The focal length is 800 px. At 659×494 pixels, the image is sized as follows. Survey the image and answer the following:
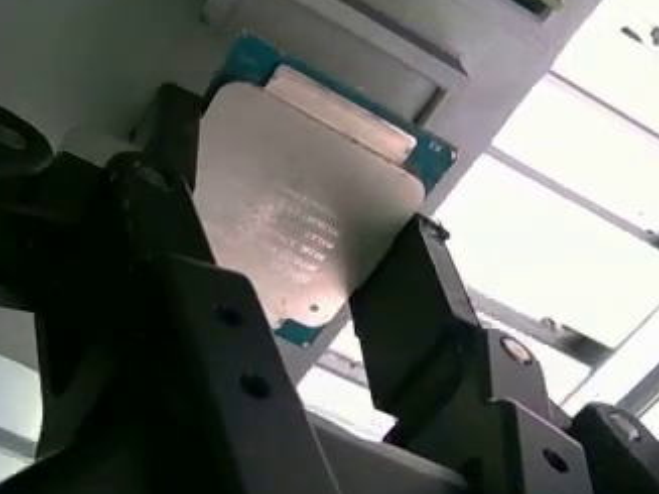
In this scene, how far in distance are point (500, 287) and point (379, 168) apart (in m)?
0.094

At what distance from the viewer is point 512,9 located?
154 millimetres

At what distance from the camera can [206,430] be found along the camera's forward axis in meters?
0.070

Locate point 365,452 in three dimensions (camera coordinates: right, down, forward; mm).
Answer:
(4, 22, 89)

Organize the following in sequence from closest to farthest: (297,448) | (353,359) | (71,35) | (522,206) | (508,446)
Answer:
(297,448)
(508,446)
(71,35)
(522,206)
(353,359)

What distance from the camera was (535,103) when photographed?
7.75 inches

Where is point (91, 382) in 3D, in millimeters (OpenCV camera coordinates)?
(-28, 16, 92)

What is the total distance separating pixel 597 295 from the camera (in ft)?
0.748

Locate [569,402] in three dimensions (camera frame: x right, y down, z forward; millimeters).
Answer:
(71, 46, 247)

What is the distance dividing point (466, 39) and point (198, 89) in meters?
0.061

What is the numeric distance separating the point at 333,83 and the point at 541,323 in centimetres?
12.2

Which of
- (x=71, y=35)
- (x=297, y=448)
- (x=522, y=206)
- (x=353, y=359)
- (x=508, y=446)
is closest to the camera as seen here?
(x=297, y=448)

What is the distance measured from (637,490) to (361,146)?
68 mm

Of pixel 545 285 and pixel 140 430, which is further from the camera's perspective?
pixel 545 285

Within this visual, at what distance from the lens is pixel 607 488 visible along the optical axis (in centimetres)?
10.9

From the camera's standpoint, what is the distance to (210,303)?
0.085m

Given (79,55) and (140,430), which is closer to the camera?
(140,430)

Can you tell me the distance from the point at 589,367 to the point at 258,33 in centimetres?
14.2

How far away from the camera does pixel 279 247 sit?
0.484ft

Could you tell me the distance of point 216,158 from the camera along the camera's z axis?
13.7 cm

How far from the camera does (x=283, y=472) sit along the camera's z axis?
70mm

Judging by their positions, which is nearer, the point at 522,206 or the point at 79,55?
the point at 79,55

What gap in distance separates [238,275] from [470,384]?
1.61 inches
